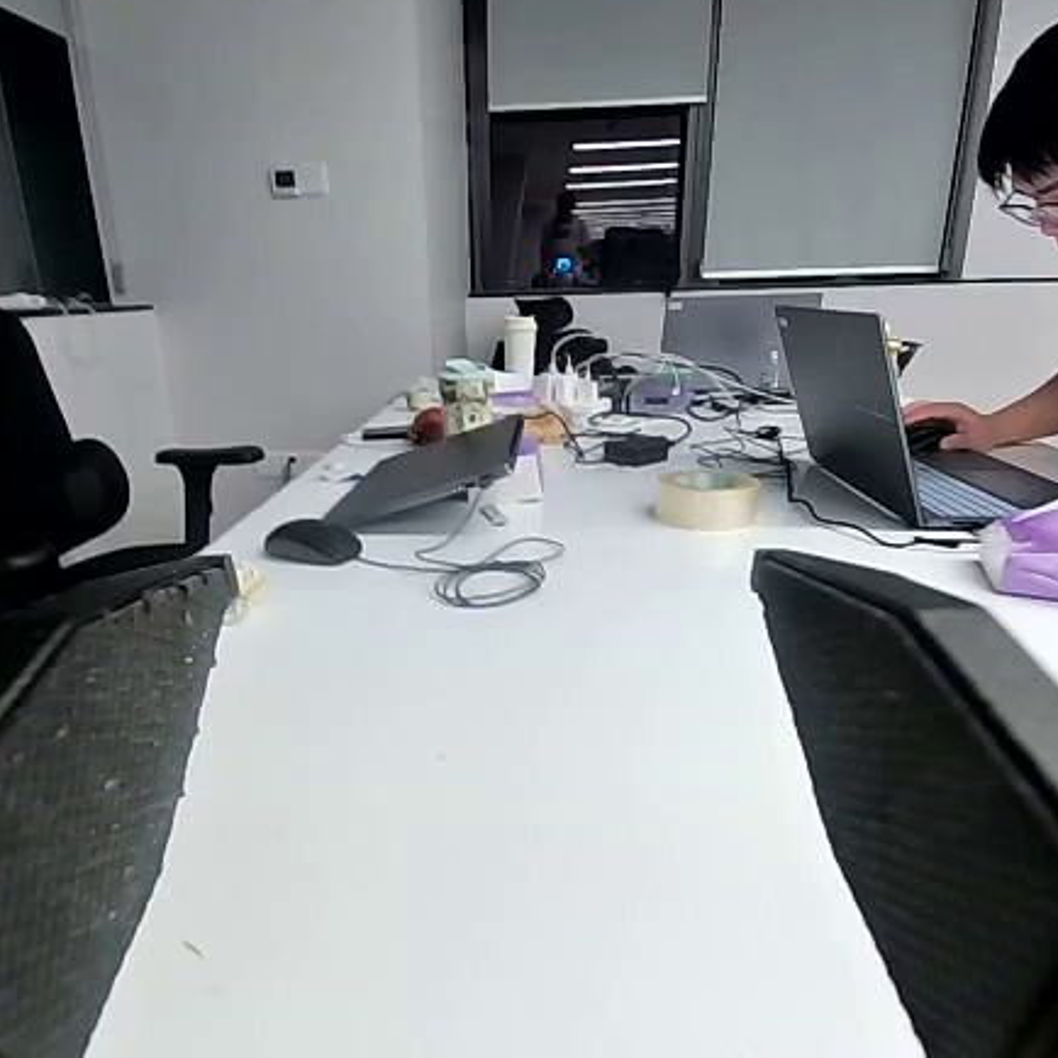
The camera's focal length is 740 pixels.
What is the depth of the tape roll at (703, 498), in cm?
77.8
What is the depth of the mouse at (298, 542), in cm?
74.8
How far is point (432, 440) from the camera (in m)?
1.157
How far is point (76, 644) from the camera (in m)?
0.066
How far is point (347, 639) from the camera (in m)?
0.577
